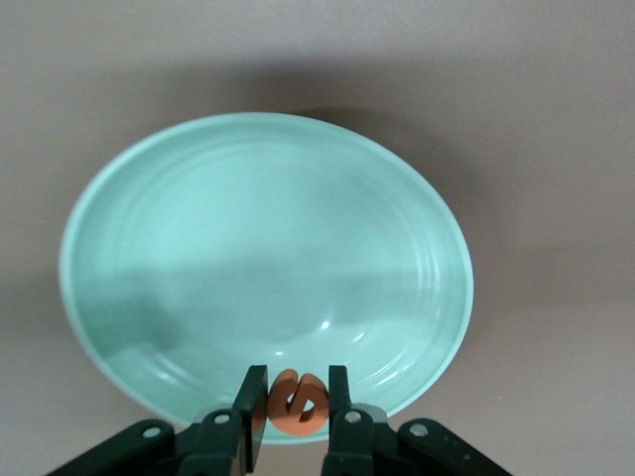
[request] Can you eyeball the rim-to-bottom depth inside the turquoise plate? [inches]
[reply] 0.9
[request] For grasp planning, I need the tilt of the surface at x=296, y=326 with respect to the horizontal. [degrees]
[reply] 2
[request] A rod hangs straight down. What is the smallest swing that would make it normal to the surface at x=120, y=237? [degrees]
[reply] 32
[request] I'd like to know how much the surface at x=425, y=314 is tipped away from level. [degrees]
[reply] 32
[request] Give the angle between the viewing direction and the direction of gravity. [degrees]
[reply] 27
